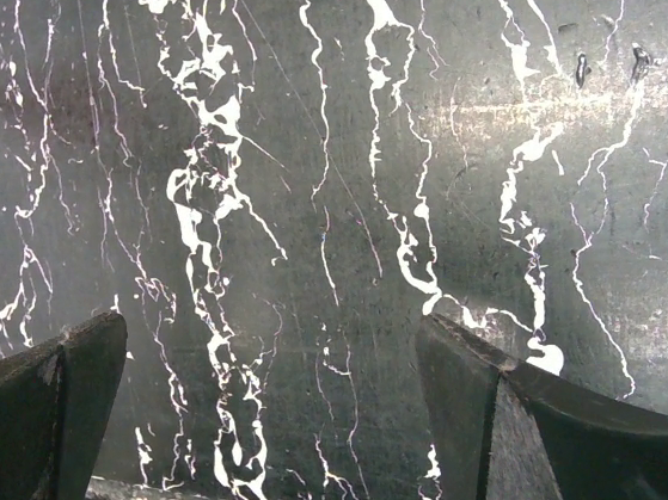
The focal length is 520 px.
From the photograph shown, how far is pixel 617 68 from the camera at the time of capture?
0.226 metres

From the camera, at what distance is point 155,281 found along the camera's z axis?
32.6 cm

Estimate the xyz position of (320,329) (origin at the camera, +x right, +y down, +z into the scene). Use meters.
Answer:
(-0.008, 0.045, 0.289)

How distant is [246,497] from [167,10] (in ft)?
0.992

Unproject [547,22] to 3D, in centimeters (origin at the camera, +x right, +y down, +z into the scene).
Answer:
(9.2, -9.9, 23.3)

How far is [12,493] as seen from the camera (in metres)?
0.084

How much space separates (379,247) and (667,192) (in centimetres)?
12.6

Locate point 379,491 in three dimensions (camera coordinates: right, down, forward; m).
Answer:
(0.025, 0.135, 0.288)

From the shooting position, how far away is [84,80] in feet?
1.077

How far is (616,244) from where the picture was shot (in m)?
0.234

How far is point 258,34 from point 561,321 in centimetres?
21.2

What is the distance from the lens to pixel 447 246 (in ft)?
0.851

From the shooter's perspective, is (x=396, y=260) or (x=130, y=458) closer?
(x=396, y=260)

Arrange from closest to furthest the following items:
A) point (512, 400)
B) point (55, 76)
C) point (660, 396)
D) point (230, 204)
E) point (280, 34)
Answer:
1. point (512, 400)
2. point (660, 396)
3. point (280, 34)
4. point (230, 204)
5. point (55, 76)

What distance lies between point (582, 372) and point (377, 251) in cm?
11.1

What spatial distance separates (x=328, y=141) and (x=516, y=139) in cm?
9.2

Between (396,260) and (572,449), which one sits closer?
(572,449)

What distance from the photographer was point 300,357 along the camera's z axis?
0.295 m

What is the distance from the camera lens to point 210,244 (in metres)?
0.308

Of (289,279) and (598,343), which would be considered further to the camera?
(289,279)

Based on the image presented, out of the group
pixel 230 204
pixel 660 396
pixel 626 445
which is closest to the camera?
pixel 626 445

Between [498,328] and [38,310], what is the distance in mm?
322

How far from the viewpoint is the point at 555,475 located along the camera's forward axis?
7.5 centimetres
